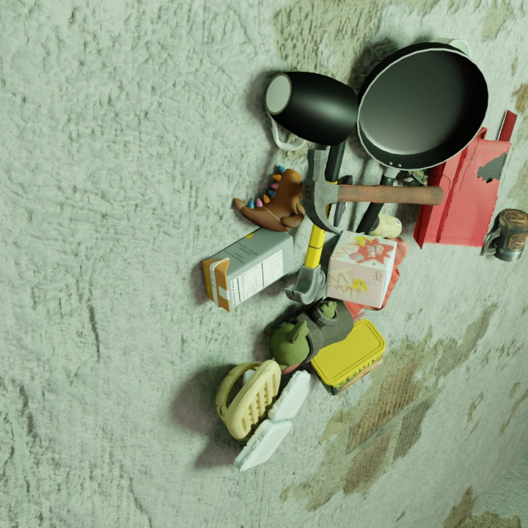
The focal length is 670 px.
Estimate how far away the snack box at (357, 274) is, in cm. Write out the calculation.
Edges: (368, 235), (353, 303)
Physical size ≈ 11.3 cm
Apparent size = √((368 − 353)² + (303 − 235)²) = 70 px
Depth = focal length × physical size / apparent size = 670 × 11.3 / 70 = 108.2 cm
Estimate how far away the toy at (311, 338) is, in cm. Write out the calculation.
Edges: (272, 357), (347, 309)
Physical size ≈ 14.7 cm
Apparent size = √((347 − 272)² + (357 − 309)²) = 89 px
Depth = focal length × physical size / apparent size = 670 × 14.7 / 89 = 110.7 cm
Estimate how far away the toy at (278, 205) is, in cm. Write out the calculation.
Edges: (236, 210), (299, 173)
Physical size ≈ 10.0 cm
Apparent size = √((299 − 236)² + (210 − 173)²) = 73 px
Depth = focal length × physical size / apparent size = 670 × 10.0 / 73 = 91.8 cm
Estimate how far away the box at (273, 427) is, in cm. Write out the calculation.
Edges: (309, 373), (243, 471)
Physical size ≈ 20.5 cm
Apparent size = √((309 − 243)² + (471 − 373)²) = 118 px
Depth = focal length × physical size / apparent size = 670 × 20.5 / 118 = 116.4 cm
